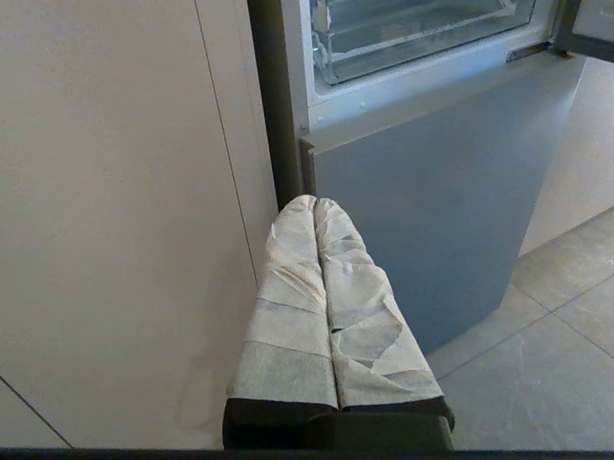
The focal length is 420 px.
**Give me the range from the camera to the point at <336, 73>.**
Roughly 60.5cm

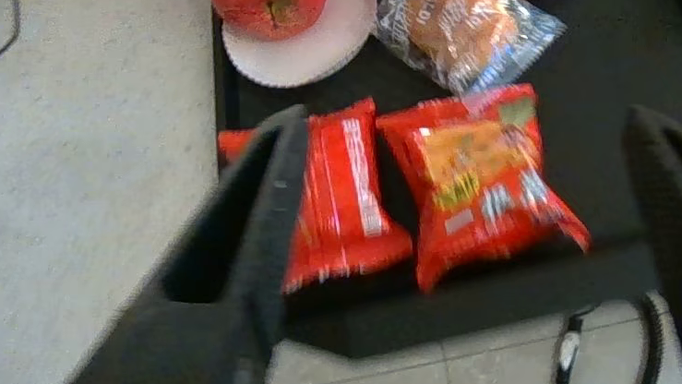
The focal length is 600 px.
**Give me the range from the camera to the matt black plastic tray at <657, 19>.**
Roughly 34.7cm

